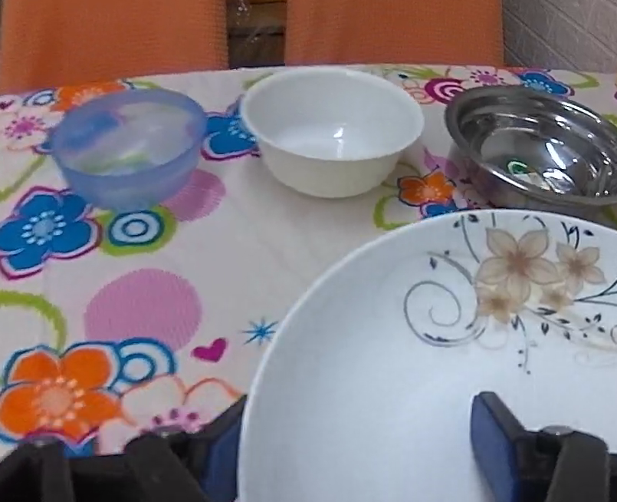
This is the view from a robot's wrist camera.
In this picture, how far from the camera is the spot at [204, 444]? Round it. Reply in plain English. Answer: It's about 4 inches away.
What is the depth value of the spot at [615, 72]? Round it. Reply in plain English. Answer: About 31 inches.
So how far away from us is the spot at [503, 204] in this picture? Round it. Reply in plain English. Answer: The camera is 13 inches from the spot at [503, 204].
Depth of the spot at [608, 128] from the viewer? Round it. Reply in plain English. Answer: The camera is 15 inches from the spot at [608, 128].
need distance the spot at [503, 204] to the spot at [615, 72]
Round it. Reply in plain English. Answer: Just about 25 inches.
